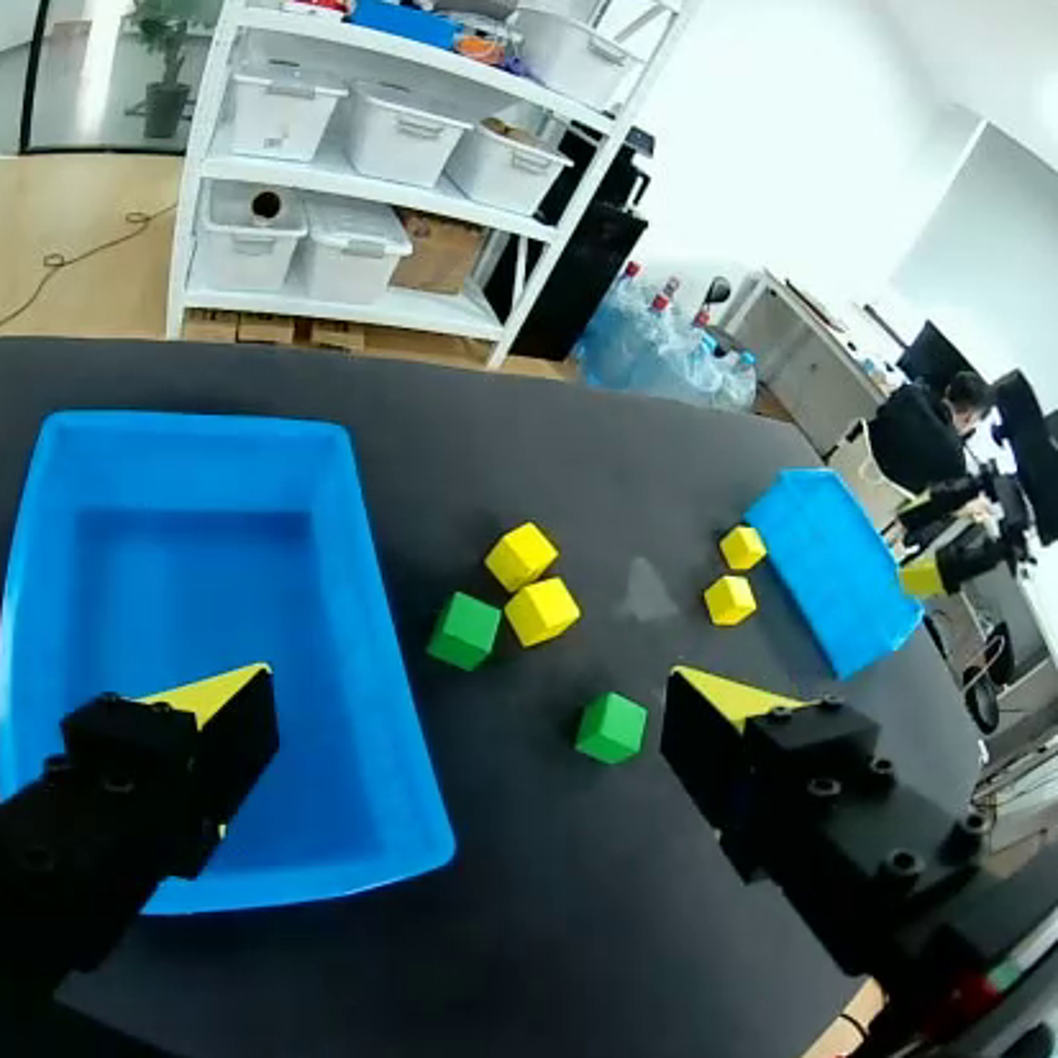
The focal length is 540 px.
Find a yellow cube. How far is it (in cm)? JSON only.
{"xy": [541, 608], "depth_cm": 31.8}
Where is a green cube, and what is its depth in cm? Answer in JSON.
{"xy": [610, 723], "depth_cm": 27.9}
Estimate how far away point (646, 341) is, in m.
1.82
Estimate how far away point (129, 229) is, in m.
1.61
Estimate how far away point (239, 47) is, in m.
1.14
